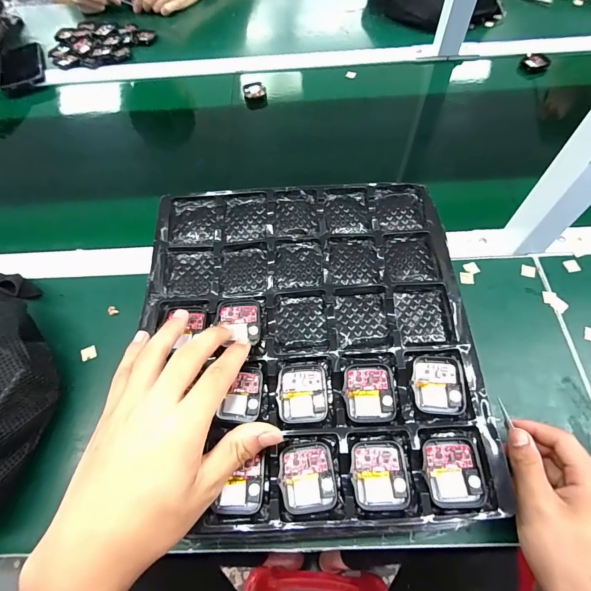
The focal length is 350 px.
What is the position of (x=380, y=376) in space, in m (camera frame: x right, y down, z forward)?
(0.065, 0.062, 0.272)

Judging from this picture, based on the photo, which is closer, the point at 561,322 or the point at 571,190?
the point at 571,190

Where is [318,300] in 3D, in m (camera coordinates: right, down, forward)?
(0.019, 0.004, 0.306)

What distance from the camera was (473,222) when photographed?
1.751 feet

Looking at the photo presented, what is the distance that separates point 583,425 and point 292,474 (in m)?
0.31

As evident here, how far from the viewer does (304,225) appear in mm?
345

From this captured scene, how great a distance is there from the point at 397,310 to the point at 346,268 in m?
0.06

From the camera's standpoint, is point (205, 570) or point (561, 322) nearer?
point (561, 322)

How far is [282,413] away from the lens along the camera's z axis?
0.27 m

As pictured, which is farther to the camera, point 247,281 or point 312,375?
point 247,281

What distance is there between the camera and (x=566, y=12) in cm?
73.4

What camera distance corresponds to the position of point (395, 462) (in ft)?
0.81

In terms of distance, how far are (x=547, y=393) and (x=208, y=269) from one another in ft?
1.22

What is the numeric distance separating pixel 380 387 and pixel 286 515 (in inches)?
4.34

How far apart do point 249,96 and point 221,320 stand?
510 mm

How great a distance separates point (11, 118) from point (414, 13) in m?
0.85

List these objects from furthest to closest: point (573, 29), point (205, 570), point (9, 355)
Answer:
point (573, 29) → point (205, 570) → point (9, 355)

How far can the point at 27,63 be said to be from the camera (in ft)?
2.30

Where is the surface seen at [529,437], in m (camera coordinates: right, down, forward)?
(0.203, 0.123, 0.308)

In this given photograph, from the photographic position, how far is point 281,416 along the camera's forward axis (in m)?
0.27

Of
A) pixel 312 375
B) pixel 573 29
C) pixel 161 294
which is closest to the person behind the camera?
pixel 312 375

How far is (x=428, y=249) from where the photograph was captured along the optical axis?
325mm

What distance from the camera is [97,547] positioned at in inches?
7.36
